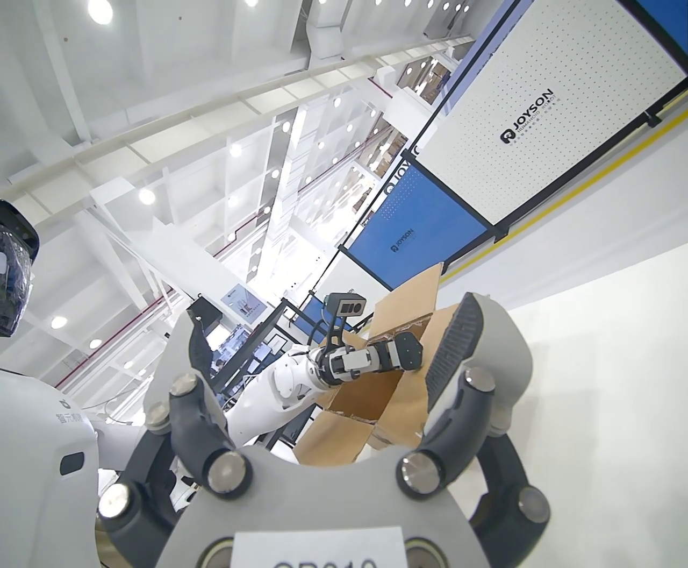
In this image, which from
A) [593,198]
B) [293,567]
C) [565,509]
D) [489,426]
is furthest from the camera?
[593,198]

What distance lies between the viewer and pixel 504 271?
6.279ft

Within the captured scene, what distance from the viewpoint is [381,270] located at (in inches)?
129.63

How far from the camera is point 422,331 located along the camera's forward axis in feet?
1.836

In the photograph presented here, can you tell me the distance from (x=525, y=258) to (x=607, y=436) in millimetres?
1846

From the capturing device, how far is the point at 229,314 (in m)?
3.576

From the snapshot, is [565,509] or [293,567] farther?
[565,509]

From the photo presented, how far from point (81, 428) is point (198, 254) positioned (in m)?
3.874

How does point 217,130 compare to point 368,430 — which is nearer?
point 368,430

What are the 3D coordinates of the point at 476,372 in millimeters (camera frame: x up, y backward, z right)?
(-28, -75, 41)

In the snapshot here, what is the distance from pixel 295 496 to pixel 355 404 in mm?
679

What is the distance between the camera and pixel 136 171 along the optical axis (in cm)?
352.3

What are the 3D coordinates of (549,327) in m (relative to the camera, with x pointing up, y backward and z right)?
(-0.091, -0.446, 0.378)

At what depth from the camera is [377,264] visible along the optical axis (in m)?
3.268

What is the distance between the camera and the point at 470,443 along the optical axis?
0.204ft

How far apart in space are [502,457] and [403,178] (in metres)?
2.660

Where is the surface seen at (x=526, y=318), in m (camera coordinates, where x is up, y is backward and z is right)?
(-0.083, -0.510, 0.382)

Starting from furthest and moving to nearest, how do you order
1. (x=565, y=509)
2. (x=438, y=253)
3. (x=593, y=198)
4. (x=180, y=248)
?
(x=180, y=248), (x=438, y=253), (x=593, y=198), (x=565, y=509)

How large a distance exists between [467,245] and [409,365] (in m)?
2.586

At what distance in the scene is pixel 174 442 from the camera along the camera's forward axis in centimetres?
6.5

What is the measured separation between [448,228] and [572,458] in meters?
2.565

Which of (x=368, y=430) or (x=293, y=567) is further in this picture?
(x=368, y=430)

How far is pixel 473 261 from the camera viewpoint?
249.6 cm
